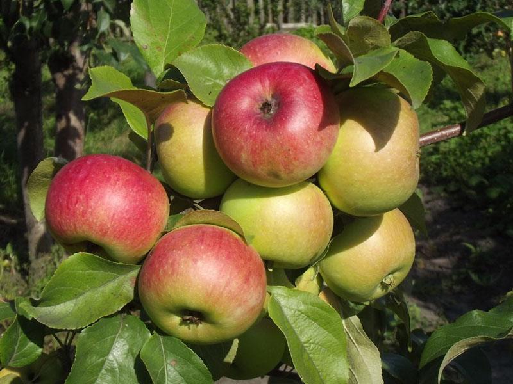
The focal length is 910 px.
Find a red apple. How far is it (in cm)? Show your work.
Pixel: (275, 124)
Endpoints: (220, 153), (330, 93)
Span in pixels = √((330 − 220)² + (153 − 93)²) = 125 px
Real span ≈ 7.2 cm
Depth = focal length × real span ÷ span in pixels = 910 × 7.2 ÷ 125 = 52.4 cm
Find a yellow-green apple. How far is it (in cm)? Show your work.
Pixel: (372, 153)
Endpoints: (362, 216), (384, 90)
Span in pixels = √((384 − 362)² + (216 − 90)²) = 128 px
Real span ≈ 7.6 cm
Depth = focal length × real span ÷ span in pixels = 910 × 7.6 ÷ 128 = 54.0 cm
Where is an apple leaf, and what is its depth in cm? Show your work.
Pixel: (83, 292)
Endpoints: (27, 313), (140, 267)
Span in pixels = √((140 − 27)² + (313 − 267)²) = 122 px
Real span ≈ 7.3 cm
Depth = focal length × real span ÷ span in pixels = 910 × 7.3 ÷ 122 = 54.5 cm
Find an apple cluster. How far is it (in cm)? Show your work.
Pixel: (258, 195)
Endpoints: (68, 249), (417, 141)
Span in pixels = √((417 − 68)² + (249 − 141)²) = 365 px
Real span ≈ 21.7 cm
Depth = focal length × real span ÷ span in pixels = 910 × 21.7 ÷ 365 = 54.1 cm
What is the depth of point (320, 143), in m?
0.522
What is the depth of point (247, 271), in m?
0.531
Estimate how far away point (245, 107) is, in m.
0.525
